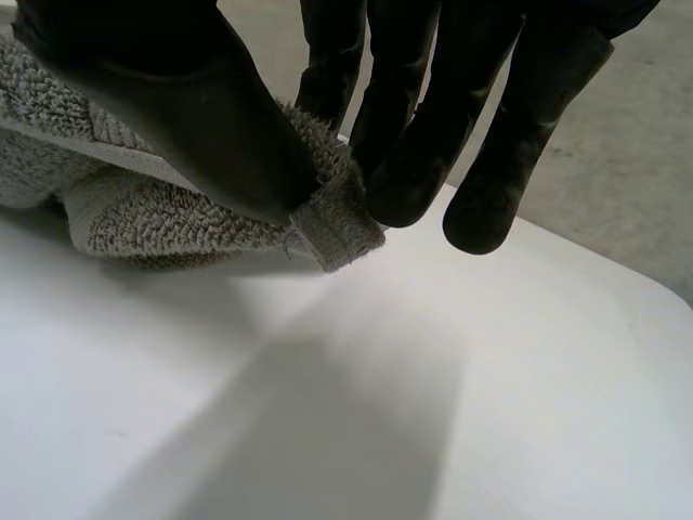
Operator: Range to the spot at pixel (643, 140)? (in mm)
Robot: 567
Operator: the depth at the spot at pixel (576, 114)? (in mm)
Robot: 586
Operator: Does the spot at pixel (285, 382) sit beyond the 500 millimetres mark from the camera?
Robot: no
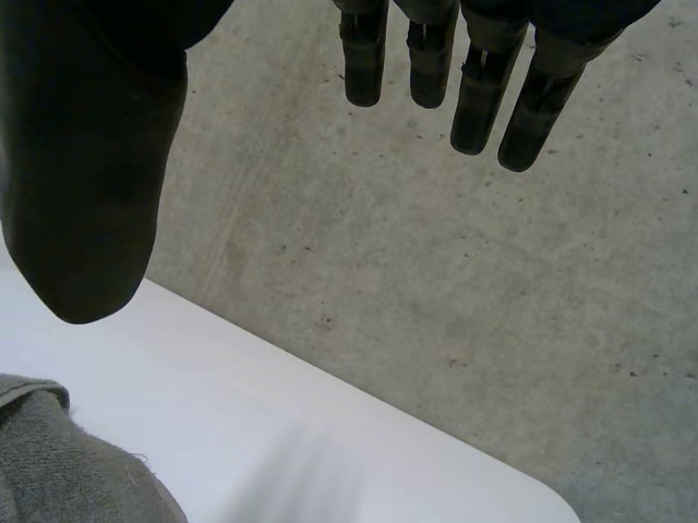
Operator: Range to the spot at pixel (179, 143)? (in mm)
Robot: 698
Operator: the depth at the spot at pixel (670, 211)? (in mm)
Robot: 582
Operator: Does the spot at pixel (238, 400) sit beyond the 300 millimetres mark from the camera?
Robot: yes
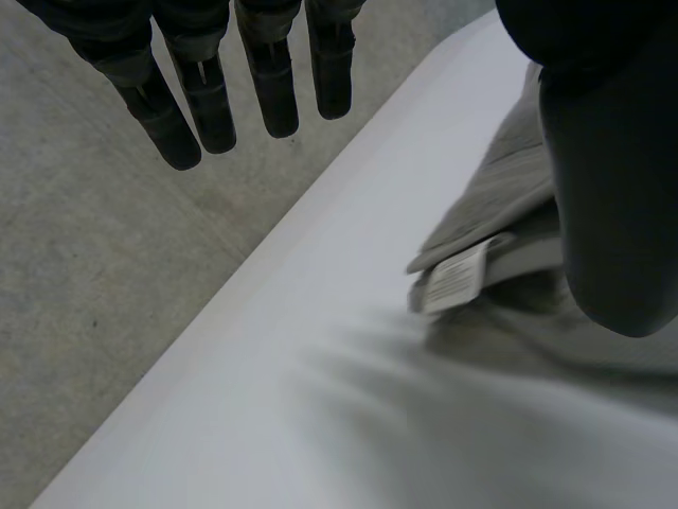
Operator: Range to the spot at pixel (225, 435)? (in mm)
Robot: 339
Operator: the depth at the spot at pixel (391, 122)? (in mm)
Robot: 705
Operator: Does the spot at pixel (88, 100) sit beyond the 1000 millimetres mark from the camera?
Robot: no
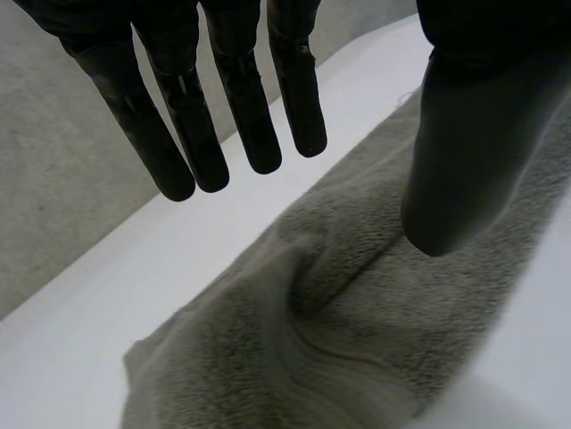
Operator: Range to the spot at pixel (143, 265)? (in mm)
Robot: 427
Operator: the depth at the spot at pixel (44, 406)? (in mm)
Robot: 293
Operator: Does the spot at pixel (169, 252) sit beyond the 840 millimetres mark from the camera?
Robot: no
